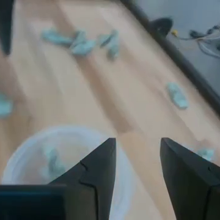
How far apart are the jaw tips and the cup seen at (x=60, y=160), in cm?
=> 14 cm
